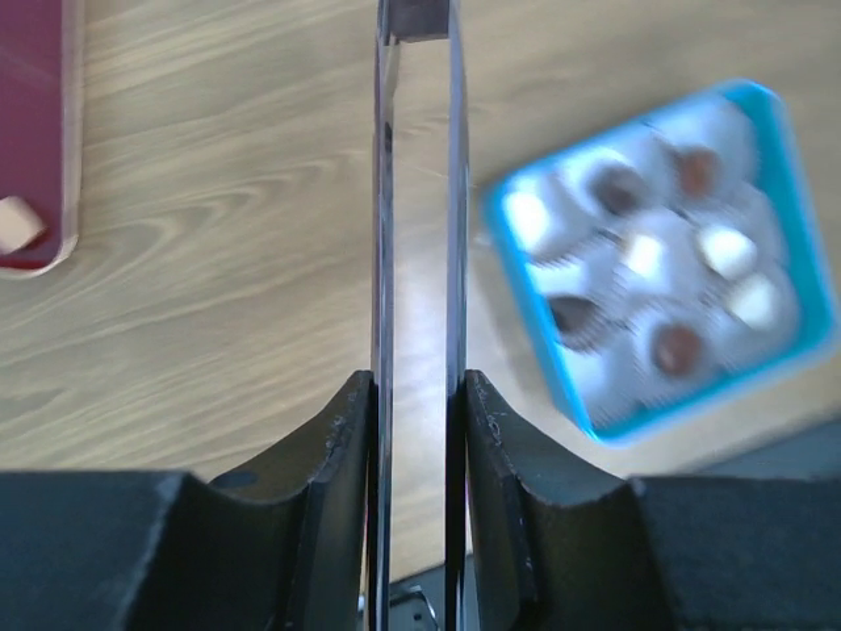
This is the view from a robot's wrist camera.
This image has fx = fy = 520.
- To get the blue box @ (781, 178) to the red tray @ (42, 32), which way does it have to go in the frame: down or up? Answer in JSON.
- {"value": "up"}
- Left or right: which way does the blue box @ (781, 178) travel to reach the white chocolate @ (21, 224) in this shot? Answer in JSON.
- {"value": "left"}
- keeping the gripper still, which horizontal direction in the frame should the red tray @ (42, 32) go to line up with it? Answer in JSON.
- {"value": "right"}
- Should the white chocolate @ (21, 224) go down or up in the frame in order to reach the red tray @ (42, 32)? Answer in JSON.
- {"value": "up"}
